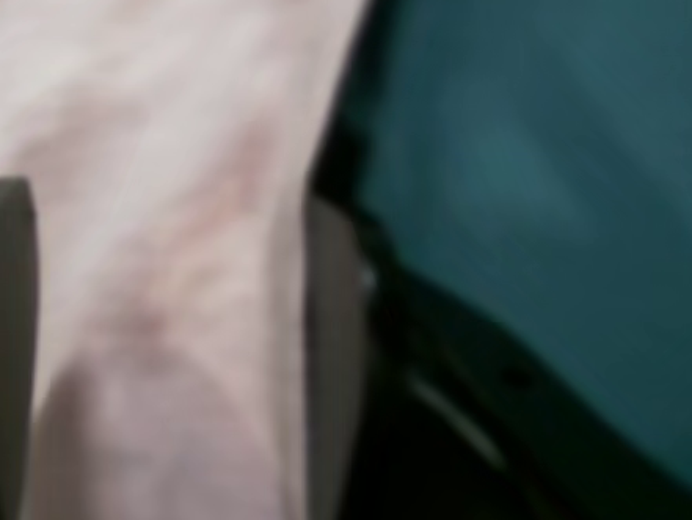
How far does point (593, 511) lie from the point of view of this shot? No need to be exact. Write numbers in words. Seven centimetres
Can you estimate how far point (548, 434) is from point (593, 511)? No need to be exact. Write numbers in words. One centimetre
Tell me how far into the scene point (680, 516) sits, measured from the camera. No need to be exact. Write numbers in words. Seven centimetres
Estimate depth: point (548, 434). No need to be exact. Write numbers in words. Seven centimetres
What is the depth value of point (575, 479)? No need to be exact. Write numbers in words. Seven centimetres
